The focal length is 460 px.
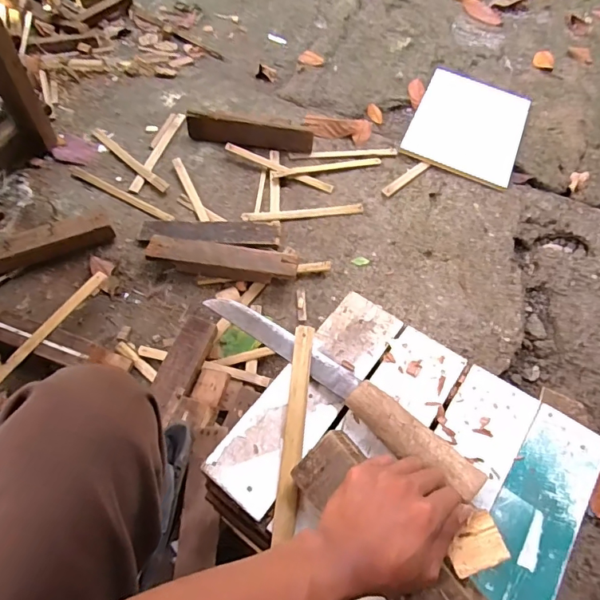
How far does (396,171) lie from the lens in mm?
1171

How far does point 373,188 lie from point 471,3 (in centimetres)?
96.6

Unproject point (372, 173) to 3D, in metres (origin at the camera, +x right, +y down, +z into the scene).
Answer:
(0.181, -0.317, 1.163)

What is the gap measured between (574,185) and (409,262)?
20.87 inches

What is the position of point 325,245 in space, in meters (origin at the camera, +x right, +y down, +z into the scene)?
(0.058, -0.122, 1.041)

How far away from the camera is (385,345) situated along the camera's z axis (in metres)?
0.570

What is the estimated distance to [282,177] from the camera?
44.65 inches

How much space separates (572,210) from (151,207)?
1016mm

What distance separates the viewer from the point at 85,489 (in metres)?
0.308

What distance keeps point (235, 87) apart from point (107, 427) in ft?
4.047

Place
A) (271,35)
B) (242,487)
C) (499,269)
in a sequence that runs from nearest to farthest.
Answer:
(242,487) < (499,269) < (271,35)

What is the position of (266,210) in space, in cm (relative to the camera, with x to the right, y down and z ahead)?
(-7.9, -21.0, 108.8)

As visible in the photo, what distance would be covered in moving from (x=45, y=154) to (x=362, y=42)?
0.978m

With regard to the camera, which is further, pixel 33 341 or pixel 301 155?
pixel 301 155

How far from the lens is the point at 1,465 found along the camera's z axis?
1.000ft

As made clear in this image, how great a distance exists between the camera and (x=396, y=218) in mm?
1092

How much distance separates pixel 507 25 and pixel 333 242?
113.6 cm

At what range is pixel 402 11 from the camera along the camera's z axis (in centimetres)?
155.8

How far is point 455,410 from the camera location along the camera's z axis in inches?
20.47

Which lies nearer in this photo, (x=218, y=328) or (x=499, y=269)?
(x=218, y=328)

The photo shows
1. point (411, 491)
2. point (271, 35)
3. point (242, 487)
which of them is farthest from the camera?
point (271, 35)

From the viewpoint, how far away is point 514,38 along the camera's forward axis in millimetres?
1523

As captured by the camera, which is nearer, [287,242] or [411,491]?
[411,491]
